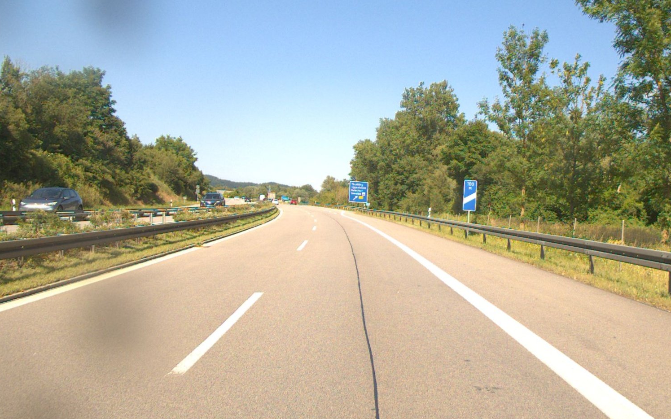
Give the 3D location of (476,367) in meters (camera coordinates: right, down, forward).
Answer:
(1.34, 1.43, 6.81)

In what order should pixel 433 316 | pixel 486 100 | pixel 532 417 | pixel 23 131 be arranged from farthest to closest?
1. pixel 23 131
2. pixel 486 100
3. pixel 433 316
4. pixel 532 417

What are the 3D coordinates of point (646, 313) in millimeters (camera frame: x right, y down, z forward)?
(4260, 1365, 9722)

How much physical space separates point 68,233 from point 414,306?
892 centimetres

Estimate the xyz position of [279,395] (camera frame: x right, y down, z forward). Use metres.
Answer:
(-0.44, 1.42, 5.83)

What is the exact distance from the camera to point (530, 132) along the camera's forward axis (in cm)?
4612

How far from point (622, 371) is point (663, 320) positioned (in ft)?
10.4

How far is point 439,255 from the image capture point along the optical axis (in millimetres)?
21228

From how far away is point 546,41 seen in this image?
45363 mm

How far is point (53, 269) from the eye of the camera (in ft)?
47.3

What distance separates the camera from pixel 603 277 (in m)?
14.3

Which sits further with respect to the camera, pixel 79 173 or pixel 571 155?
pixel 79 173

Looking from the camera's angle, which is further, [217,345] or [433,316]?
[433,316]

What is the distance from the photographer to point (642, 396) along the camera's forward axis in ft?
18.5

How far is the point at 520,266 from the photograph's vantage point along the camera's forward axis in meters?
17.2

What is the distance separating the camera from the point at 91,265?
15972 mm

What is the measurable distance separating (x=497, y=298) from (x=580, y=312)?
5.87 feet

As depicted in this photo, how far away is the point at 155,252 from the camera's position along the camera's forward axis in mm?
20668

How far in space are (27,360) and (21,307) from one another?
3913mm

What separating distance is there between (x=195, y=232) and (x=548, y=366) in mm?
23990

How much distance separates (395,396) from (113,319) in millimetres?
5199

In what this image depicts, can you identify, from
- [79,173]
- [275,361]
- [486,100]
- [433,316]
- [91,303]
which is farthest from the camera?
[79,173]

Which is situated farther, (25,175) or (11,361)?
(25,175)
